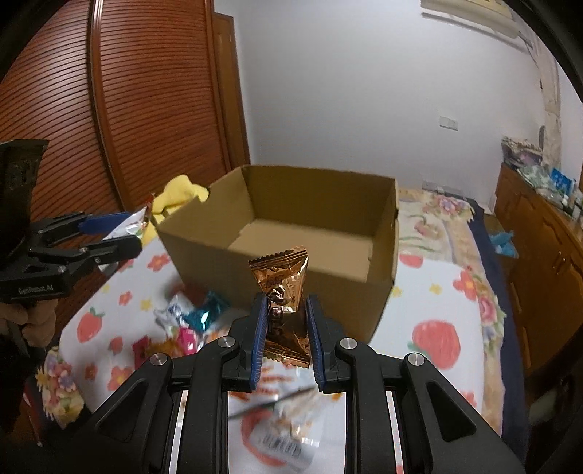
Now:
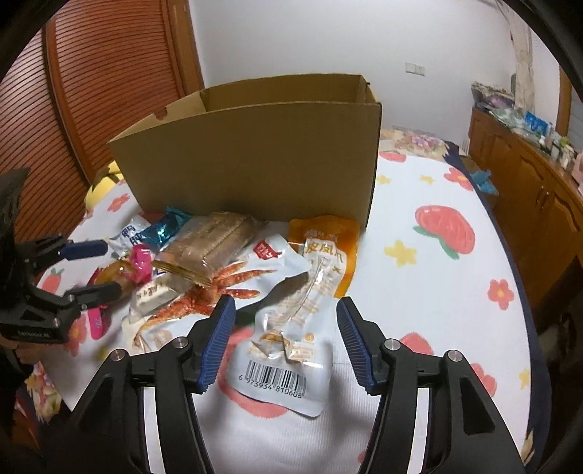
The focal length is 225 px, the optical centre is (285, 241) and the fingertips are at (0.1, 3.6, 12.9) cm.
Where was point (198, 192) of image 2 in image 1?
[237, 289]
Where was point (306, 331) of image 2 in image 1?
[307, 420]
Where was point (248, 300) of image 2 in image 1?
[271, 397]
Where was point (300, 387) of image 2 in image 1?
[296, 452]
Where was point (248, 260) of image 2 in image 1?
[275, 365]
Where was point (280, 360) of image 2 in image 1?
[286, 436]
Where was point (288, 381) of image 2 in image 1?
[289, 449]
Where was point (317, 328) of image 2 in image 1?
[315, 419]
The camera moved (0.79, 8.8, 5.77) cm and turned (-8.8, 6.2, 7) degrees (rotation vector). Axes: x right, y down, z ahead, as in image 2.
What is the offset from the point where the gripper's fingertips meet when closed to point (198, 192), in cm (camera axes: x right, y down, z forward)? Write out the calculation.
Match in image 1: (237, 289)
Lens distortion: too large to triangulate
Depth by eye ≈ 22.5 cm
Right of the camera ≈ -9.4 cm
Down from the camera ≈ -5.2 cm
Offset = (right, down, depth) − fingertips = (-9.4, -5.2, 22.5) − (0.1, 3.6, 12.9) = (-9.5, -8.8, 9.6) cm
Between the fingers? no
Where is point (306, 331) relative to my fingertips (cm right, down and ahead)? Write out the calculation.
Match in image 1: (307, 420)
Lens distortion: too large to triangulate
Depth by eye ≈ 14.0 cm
Right of the camera ≈ 1.4 cm
Down from the camera ≈ 6.0 cm
Offset = (right, down, depth) − fingertips = (1.4, 6.0, 14.0) − (0.1, 3.6, 12.9) = (1.3, 2.4, 1.1) cm
Between the fingers? no
